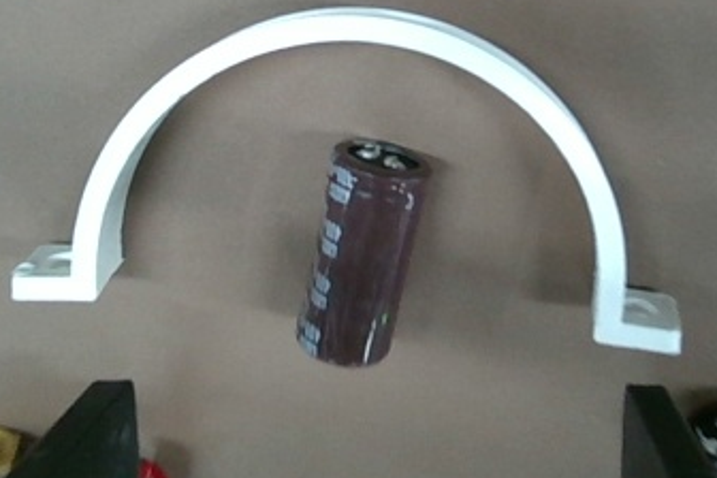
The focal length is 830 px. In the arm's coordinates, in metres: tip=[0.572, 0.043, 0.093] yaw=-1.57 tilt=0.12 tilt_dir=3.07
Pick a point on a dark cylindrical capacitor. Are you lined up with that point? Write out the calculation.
Dark cylindrical capacitor: pixel (363, 248)
Spot straight below the gripper: (397, 280)
Offset right in the picture ≈ -0.010 m
Offset up in the picture ≈ 0.011 m
Picture right, in the arm's axes = (cos(yaw), sin(yaw)) = (cos(-1.57), sin(-1.57)) = (0.001, -1.000)
Picture up, in the arm's axes = (-sin(yaw), cos(yaw)) = (1.000, 0.001)
Move = offset right × picture right + offset up × picture up = -0.010 × (0.001, -1.000) + 0.011 × (1.000, 0.001) = (0.011, 0.010) m
Target = tip + move = (0.572, 0.043) + (0.011, 0.010) = (0.583, 0.053) m
Length of the move = √(0.011² + 0.010²) = 0.015 m
Lined up (within 0.02 m)? 0.015 < 0.02, so yes
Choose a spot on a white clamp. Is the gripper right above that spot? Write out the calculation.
White clamp: pixel (372, 26)
Spot straight below the gripper: (397, 280)
Offset right in the picture ≈ -0.005 m
Offset up in the picture ≈ 0.073 m
Picture right, in the arm's axes = (cos(yaw), sin(yaw)) = (cos(-1.57), sin(-1.57)) = (0.001, -1.000)
Picture up, in the arm's axes = (-sin(yaw), cos(yaw)) = (1.000, 0.001)
Move = offset right × picture right + offset up × picture up = -0.005 × (0.001, -1.000) + 0.073 × (1.000, 0.001) = (0.073, 0.005) m
Target = tip + move = (0.572, 0.043) + (0.073, 0.005) = (0.645, 0.048) m
Length of the move = √(0.073² + 0.005²) = 0.073 m
Lined up (within 0.02 m)? 0.073 ≥ 0.02, so no
